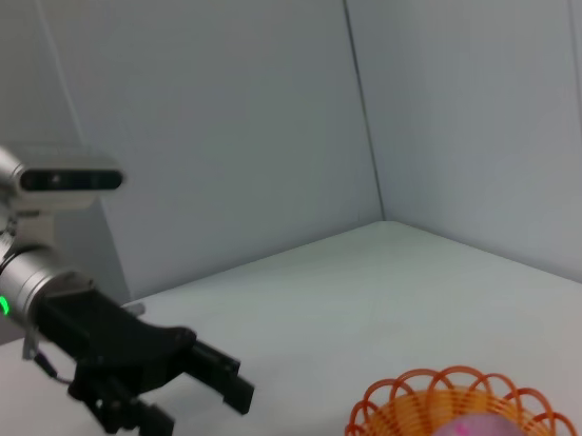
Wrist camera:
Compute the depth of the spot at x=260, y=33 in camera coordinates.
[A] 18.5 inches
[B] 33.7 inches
B
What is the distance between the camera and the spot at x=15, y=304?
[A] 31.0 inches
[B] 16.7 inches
B
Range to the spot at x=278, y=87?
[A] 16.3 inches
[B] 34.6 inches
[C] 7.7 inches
B
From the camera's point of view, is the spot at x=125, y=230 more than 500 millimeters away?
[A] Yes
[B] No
A
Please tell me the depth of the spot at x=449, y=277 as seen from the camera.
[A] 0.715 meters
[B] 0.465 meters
A
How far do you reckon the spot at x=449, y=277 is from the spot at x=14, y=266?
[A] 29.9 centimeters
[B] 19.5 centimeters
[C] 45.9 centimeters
C
